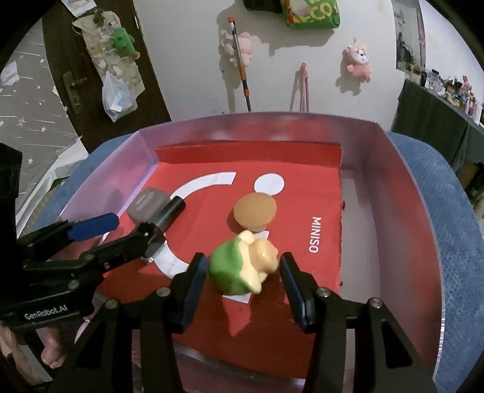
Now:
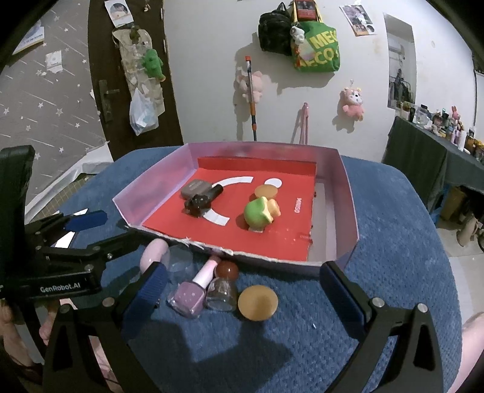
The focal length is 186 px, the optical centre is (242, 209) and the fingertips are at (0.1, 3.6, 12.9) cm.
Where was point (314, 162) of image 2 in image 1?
[337, 144]
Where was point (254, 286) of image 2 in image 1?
out of view
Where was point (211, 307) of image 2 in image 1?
out of view
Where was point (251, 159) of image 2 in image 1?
[233, 143]
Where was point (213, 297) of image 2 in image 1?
out of view
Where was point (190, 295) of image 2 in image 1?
out of view
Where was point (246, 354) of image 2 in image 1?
out of view
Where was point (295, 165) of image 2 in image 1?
[304, 149]
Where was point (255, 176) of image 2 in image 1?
[240, 171]
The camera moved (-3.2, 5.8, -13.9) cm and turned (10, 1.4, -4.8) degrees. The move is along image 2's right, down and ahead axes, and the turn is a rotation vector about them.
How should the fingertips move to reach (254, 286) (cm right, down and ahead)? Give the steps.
In image 1: out of view, so can't triangulate
Depth ≈ 17.3 cm
Right of the camera ≈ 1.2 cm
Down from the camera ≈ 7.6 cm
From the fingertips = (right, down, depth) - fingertips = (1.2, 7.6, 17.3) - (0.1, 3.6, 12.9) = (1.1, 4.0, 4.4) cm
Between the fingers? no
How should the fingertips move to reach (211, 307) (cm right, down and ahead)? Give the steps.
In image 1: out of view, so can't triangulate
Depth ≈ 16.6 cm
Right of the camera ≈ -3.1 cm
Down from the camera ≈ 9.8 cm
From the fingertips = (right, down, depth) - fingertips = (-3.1, 9.8, 16.6) - (0.1, 3.6, 12.9) = (-3.2, 6.2, 3.7) cm
Between the fingers? no
